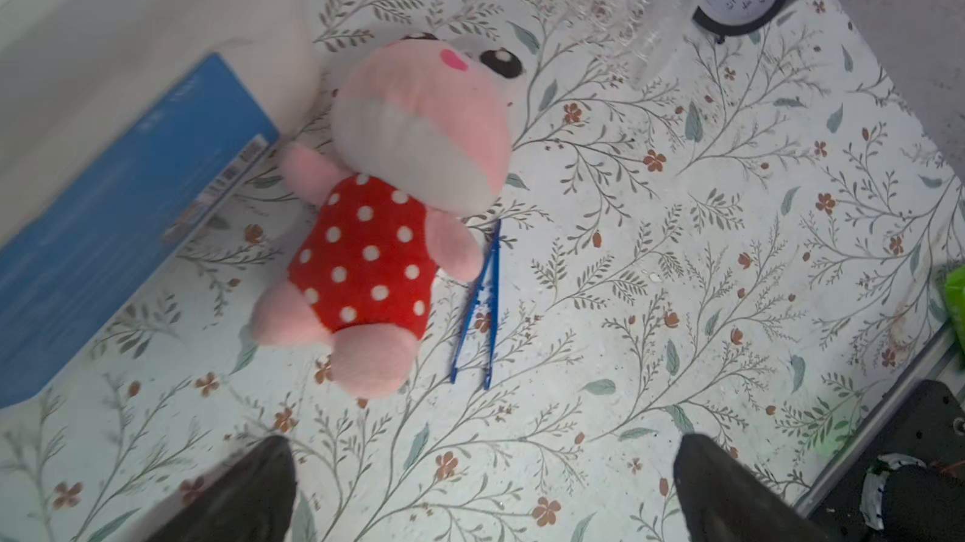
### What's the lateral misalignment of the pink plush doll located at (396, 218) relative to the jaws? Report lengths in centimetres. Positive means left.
4.8

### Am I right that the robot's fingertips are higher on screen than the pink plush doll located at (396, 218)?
no

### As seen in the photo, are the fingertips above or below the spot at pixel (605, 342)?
below

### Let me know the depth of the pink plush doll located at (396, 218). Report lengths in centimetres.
21.8

